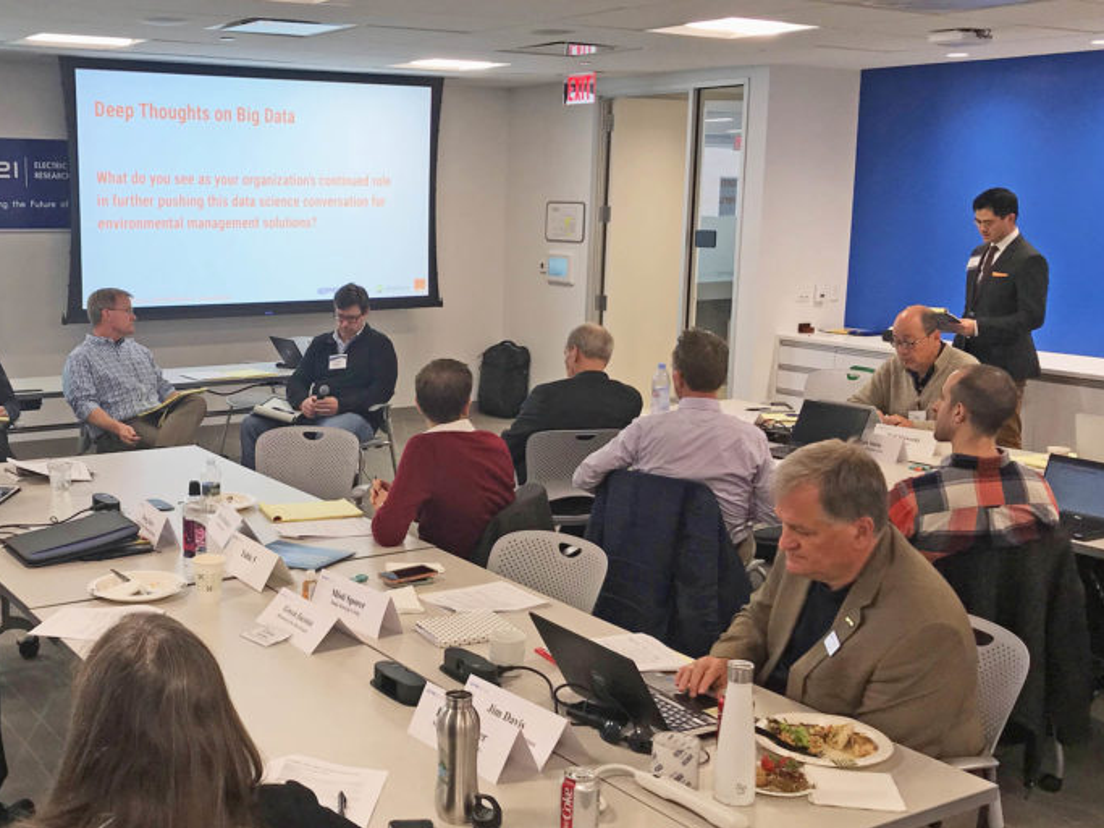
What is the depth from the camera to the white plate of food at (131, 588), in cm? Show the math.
Edge pixels: (88, 587), (185, 585)
Physical span parallel to the image plane ~ 26.3 cm
Apparent span = sqrt((185 - 88)**2 + (587 - 585)**2) = 97 px
Focal length ~ 1280 px
Distance = focal length * physical span / apparent span = 1280 * 26.3 / 97 = 347.1 cm
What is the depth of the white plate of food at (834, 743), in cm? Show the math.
Edge pixels: (755, 730), (894, 750)
Physical span parallel to the image plane ~ 26.6 cm
Apparent span = sqrt((894 - 755)**2 + (750 - 730)**2) = 140 px
Distance = focal length * physical span / apparent span = 1280 * 26.6 / 140 = 243.2 cm
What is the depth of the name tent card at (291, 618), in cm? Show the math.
Edge pixels: (267, 604), (321, 644)
Physical span parallel to the image plane ~ 16.2 cm
Apparent span = sqrt((321 - 267)**2 + (644 - 604)**2) = 67 px
Distance = focal length * physical span / apparent span = 1280 * 16.2 / 67 = 309.5 cm
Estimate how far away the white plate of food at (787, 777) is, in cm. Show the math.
Edge pixels: (755, 785), (812, 786)
Physical span parallel to the image plane ~ 10.1 cm
Apparent span = sqrt((812 - 755)**2 + (786 - 785)**2) = 57 px
Distance = focal length * physical span / apparent span = 1280 * 10.1 / 57 = 226.8 cm
